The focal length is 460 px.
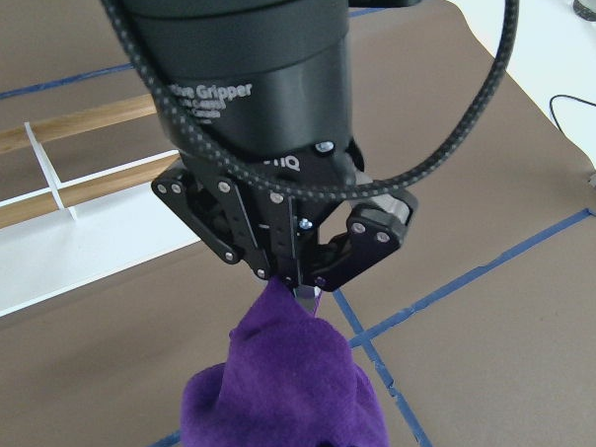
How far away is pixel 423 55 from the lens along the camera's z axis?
0.65 metres

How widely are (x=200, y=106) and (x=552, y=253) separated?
513mm

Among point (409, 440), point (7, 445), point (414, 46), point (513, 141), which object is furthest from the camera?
point (414, 46)

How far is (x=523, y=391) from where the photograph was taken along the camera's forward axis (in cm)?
44.2

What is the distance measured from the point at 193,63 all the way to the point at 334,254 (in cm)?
10.2

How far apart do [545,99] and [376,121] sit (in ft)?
1.33

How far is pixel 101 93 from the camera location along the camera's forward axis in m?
0.52

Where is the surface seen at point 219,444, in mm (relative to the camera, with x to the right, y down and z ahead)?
(-30, 83, 172)

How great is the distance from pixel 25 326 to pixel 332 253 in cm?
32.4

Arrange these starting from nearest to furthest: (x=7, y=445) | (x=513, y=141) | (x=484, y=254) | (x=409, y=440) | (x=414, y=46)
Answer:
(x=7, y=445) < (x=409, y=440) < (x=484, y=254) < (x=513, y=141) < (x=414, y=46)

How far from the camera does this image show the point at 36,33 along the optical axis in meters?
0.54

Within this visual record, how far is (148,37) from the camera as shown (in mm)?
119

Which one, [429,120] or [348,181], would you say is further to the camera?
[429,120]

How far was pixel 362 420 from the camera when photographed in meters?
0.16

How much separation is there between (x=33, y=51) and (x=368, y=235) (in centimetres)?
53.1

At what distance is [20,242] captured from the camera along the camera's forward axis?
0.42m

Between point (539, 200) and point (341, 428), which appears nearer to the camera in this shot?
point (341, 428)

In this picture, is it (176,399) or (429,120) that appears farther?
(429,120)

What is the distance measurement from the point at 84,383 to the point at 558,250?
514 millimetres

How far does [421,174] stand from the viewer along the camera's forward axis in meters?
0.15

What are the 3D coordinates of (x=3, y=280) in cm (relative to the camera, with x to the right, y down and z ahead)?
(-26.3, 5.1, 40.7)

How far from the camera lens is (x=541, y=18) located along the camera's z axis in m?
0.91

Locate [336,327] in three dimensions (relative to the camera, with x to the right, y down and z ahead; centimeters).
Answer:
(3.8, 10.0, 43.9)
